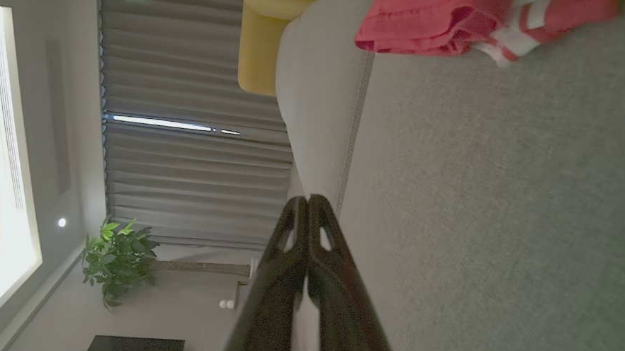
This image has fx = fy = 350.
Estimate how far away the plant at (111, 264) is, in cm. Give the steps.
Physical size ~ 74.0 cm
Edge pixels: (89, 284), (150, 233)
Apparent size = sqrt((150 - 89)**2 + (284 - 233)**2) = 80 px
Distance from the camera = focal length * physical size / apparent size = 350 * 74.0 / 80 = 323.8 cm
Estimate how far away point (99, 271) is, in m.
3.247
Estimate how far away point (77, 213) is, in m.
3.896
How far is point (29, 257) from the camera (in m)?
2.899
